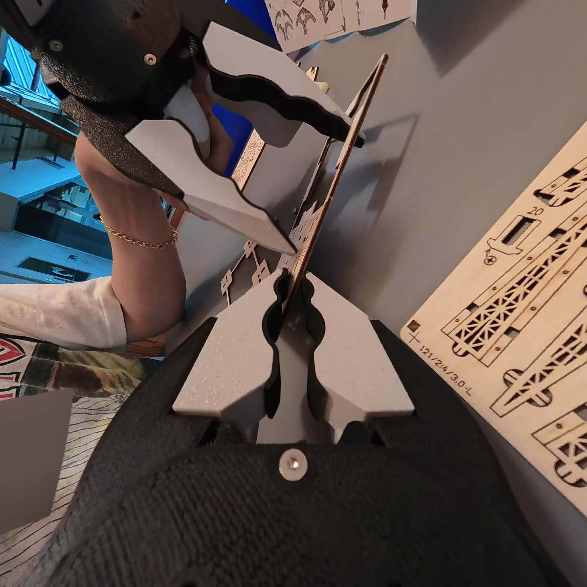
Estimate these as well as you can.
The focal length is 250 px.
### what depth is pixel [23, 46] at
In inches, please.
5.0

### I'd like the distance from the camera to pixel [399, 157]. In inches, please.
5.8

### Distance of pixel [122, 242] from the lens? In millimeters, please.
246

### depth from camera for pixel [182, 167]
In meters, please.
0.126

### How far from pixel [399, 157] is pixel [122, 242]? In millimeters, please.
257

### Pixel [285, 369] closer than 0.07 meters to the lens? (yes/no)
no

